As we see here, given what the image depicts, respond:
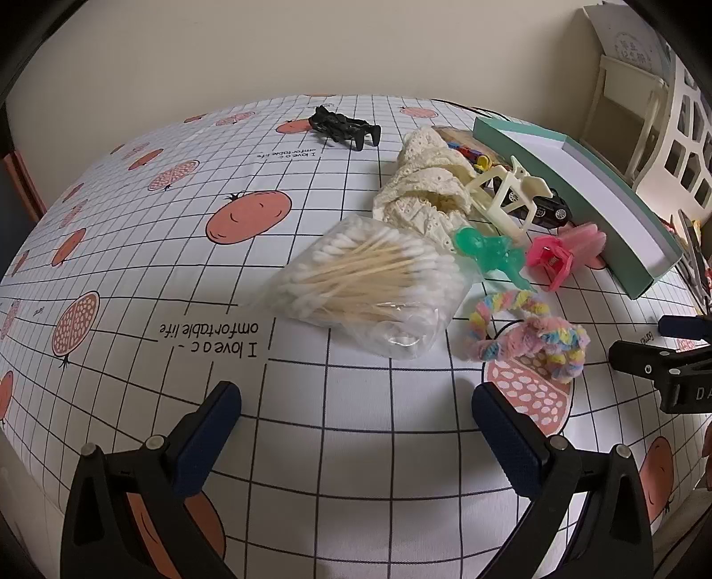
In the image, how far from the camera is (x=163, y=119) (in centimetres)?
43.6

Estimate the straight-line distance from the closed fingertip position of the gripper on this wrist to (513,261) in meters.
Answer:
0.111

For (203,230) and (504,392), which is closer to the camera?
(504,392)

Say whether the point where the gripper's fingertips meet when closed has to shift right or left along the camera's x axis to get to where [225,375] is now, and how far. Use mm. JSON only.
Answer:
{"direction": "left", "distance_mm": 62}

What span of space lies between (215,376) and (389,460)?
0.290 feet

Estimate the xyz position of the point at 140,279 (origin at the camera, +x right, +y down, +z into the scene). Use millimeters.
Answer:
(-157, -20, 155)

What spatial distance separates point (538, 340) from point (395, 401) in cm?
7.7

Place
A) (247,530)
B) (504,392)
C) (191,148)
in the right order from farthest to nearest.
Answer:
(191,148), (504,392), (247,530)

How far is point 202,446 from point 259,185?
0.213 metres

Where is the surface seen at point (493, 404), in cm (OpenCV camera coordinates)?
(5.2, 3.7, 8.8)

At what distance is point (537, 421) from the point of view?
10.1cm

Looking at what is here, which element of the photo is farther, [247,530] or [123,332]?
[123,332]

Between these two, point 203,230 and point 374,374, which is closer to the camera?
point 374,374

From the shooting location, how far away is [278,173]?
22.5cm

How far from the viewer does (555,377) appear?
0.370ft

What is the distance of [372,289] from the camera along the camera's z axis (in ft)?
0.375

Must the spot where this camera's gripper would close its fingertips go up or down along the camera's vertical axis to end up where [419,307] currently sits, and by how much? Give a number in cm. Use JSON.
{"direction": "up", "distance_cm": 3.4}

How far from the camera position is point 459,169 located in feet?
0.479

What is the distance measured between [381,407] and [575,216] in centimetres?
24.9

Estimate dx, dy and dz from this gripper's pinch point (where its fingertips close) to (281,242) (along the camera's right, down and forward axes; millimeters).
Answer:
(-47, -76, 39)

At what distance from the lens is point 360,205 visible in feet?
0.629

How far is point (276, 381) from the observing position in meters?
0.117

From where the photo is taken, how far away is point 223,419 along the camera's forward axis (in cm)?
9.0

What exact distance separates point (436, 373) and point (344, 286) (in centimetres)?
5.7

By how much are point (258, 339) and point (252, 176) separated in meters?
0.176

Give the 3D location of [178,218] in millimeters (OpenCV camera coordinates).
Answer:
(-154, -78, 195)

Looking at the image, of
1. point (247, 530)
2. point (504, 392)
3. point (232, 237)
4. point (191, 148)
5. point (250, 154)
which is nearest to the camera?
point (247, 530)
